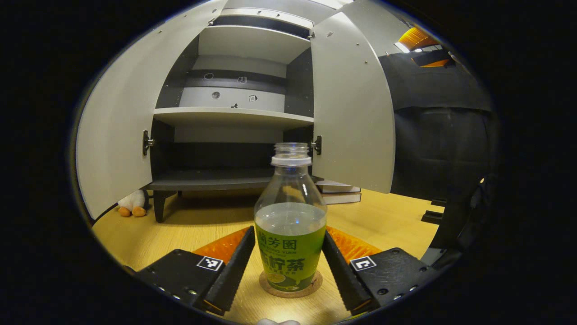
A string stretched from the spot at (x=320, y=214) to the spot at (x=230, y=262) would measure 8.2 centimeters.
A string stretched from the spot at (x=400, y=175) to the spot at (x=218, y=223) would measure 122.4 centimeters.
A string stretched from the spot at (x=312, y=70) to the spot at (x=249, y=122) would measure 34.2 centimeters.
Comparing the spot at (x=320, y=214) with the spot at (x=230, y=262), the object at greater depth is the spot at (x=320, y=214).
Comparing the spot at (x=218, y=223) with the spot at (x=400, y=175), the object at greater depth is the spot at (x=400, y=175).
